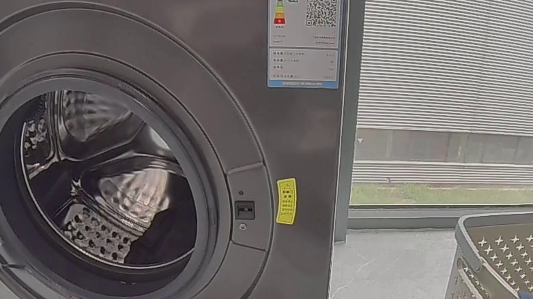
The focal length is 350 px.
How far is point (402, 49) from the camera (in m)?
1.04
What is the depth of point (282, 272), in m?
0.42
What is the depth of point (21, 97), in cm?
31.6
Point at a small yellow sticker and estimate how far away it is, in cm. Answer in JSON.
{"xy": [288, 202], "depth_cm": 37.9}
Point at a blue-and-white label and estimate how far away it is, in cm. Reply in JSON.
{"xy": [304, 24], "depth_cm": 29.8}
